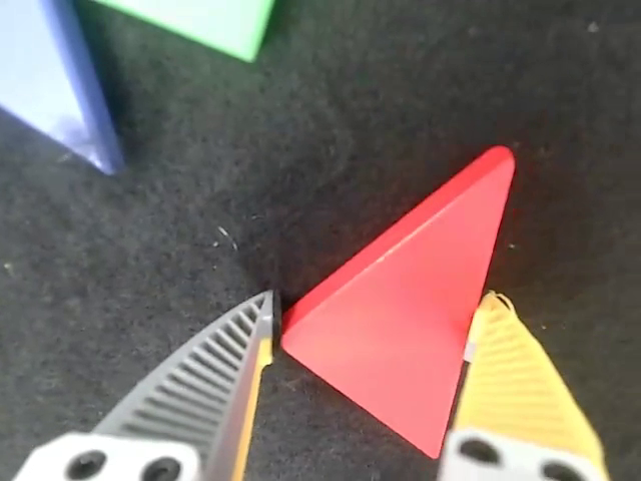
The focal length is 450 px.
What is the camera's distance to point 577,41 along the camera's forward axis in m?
0.082

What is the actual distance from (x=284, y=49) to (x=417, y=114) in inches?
1.10

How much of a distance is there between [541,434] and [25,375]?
0.128 m

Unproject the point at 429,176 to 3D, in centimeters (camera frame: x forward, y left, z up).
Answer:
(9.6, -2.5, 1.2)

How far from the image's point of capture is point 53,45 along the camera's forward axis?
0.076m

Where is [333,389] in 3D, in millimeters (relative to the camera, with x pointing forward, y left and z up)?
(128, -6, -43)

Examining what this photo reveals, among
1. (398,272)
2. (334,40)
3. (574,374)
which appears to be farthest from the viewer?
(574,374)

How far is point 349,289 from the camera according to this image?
4.14 inches

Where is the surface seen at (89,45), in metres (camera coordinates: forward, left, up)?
(0.083, 0.040, 0.034)

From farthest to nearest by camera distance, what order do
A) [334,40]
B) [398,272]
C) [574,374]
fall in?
[574,374] → [398,272] → [334,40]

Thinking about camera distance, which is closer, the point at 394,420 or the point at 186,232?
the point at 186,232

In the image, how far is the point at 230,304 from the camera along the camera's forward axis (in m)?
0.113

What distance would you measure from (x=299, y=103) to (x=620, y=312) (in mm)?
93

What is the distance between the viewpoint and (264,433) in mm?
138

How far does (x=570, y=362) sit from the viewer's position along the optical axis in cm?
12.2

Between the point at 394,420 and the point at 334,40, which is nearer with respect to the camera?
the point at 334,40

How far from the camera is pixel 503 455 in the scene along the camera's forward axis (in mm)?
70

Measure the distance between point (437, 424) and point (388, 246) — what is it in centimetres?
5.9

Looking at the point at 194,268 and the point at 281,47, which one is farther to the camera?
the point at 194,268

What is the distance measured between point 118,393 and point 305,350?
0.058 m

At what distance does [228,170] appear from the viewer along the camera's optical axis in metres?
0.095

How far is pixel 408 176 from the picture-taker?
9.6cm

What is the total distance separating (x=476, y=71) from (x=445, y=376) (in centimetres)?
7.5
